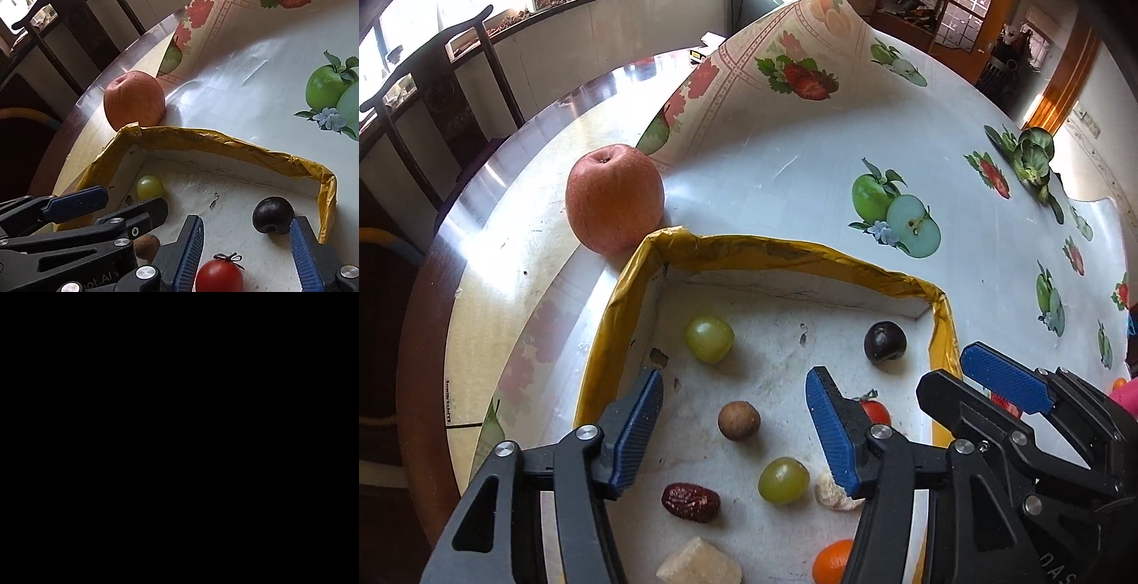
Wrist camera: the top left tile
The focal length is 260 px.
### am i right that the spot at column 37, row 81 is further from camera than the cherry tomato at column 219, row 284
yep

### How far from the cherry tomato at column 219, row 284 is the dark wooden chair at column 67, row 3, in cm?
My estimate is 110.1 cm.

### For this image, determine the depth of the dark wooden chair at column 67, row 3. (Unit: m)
I'd say 0.878 m.

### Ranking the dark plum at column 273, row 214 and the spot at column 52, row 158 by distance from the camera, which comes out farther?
The spot at column 52, row 158, it's more distant.

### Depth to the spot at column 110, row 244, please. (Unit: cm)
Approximately 10.4 cm.

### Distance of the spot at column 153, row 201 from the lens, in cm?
15.8 cm from the camera.

